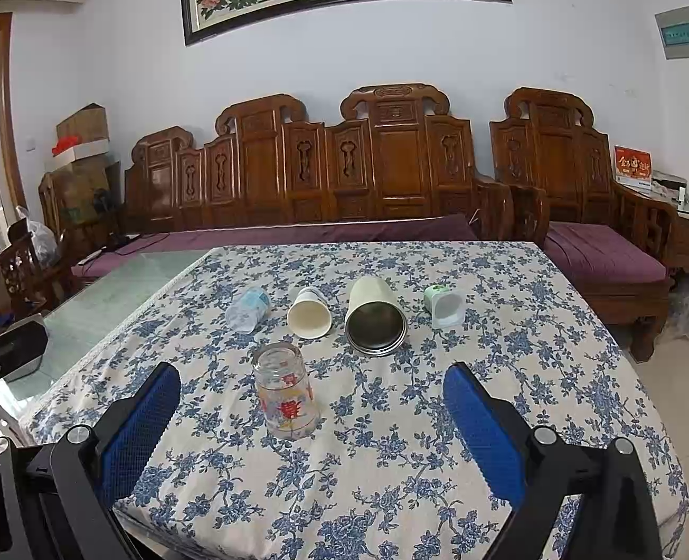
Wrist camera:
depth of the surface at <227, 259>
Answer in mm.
907 millimetres from the camera.
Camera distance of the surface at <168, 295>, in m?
Approximately 0.718 metres.
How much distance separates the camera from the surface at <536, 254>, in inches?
Depth: 29.6 inches.
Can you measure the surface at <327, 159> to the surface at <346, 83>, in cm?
I'd say 41.5 centimetres.
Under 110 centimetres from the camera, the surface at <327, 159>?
No.
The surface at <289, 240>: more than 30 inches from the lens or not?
Yes.
